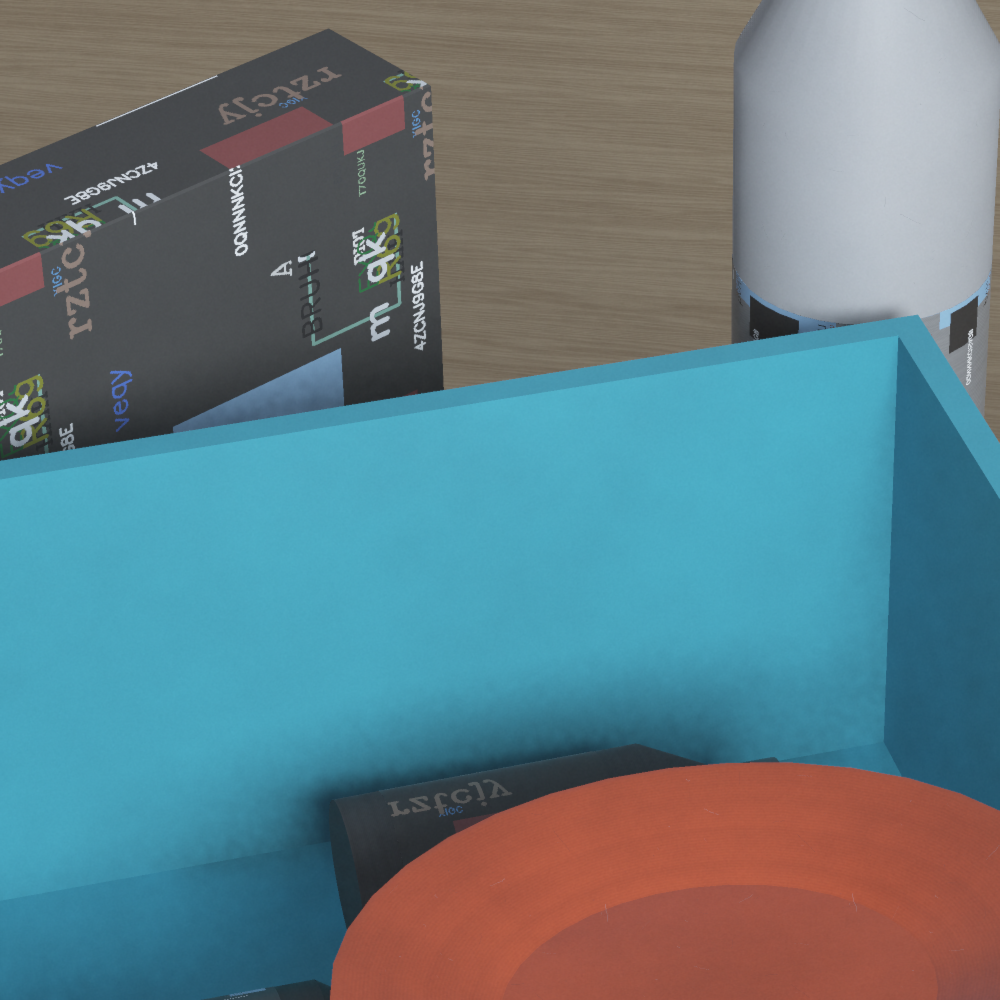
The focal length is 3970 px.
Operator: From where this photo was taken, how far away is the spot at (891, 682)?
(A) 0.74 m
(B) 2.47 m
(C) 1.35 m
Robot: C
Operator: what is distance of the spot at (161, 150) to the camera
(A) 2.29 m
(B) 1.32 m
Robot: B
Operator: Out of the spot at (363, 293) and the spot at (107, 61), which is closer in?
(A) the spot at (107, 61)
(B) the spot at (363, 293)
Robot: B
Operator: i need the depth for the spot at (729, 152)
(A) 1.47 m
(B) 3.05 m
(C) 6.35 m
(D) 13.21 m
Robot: B
